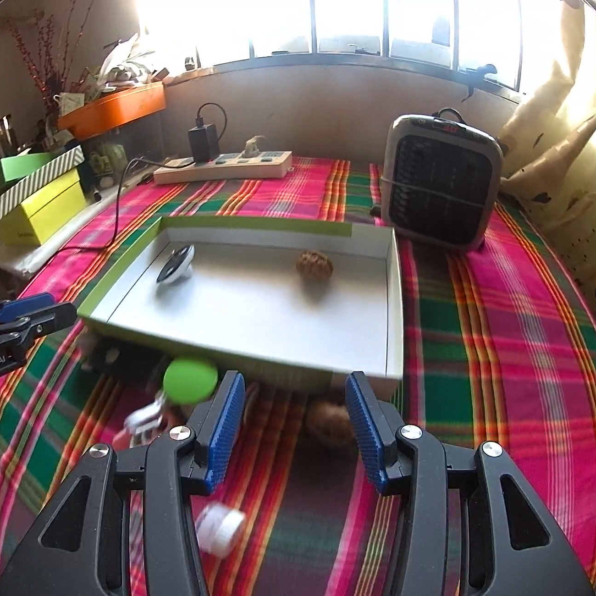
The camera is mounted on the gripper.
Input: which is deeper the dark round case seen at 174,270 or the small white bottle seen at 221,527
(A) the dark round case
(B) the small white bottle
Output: A
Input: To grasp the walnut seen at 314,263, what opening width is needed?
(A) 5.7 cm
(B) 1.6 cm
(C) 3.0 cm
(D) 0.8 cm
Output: C
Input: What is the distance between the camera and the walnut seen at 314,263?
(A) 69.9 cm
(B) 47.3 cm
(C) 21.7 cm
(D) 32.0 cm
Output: C
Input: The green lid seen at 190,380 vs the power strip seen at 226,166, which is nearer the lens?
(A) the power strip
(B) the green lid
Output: B
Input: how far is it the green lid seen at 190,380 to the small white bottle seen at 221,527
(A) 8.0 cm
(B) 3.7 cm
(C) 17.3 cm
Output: A
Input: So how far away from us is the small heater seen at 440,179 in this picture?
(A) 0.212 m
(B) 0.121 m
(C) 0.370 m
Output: A
